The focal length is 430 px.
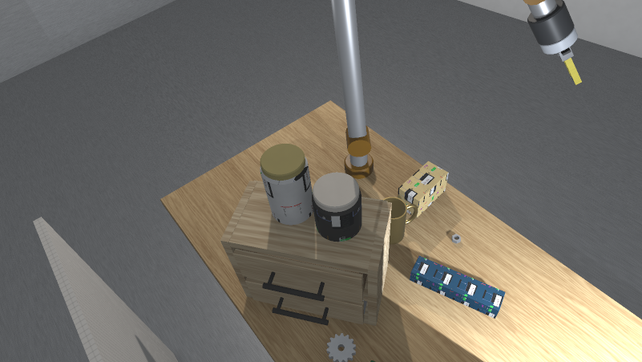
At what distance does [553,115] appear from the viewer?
2440 millimetres

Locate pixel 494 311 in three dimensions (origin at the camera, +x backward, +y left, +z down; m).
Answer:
(-0.884, -0.359, 0.268)

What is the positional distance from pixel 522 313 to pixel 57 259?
101.3 cm

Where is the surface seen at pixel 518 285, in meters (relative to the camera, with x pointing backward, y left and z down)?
(-0.950, -0.438, 0.231)

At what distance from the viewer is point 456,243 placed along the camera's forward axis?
1.03 meters

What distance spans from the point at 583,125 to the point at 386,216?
206.9cm

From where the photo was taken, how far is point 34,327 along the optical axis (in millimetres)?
1845

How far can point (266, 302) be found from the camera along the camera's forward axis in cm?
94.9

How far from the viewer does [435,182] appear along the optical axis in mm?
1070

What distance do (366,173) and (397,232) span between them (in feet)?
0.75

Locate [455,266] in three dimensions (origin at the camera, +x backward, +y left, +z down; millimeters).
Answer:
(-993, -312, 197)

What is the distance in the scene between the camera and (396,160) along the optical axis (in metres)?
1.23

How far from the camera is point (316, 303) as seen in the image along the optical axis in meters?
0.88

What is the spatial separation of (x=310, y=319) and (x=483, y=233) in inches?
18.87

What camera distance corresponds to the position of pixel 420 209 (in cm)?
107.4

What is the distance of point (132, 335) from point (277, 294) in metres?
0.54

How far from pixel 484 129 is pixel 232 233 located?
6.458ft

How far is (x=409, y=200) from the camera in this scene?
41.84 inches
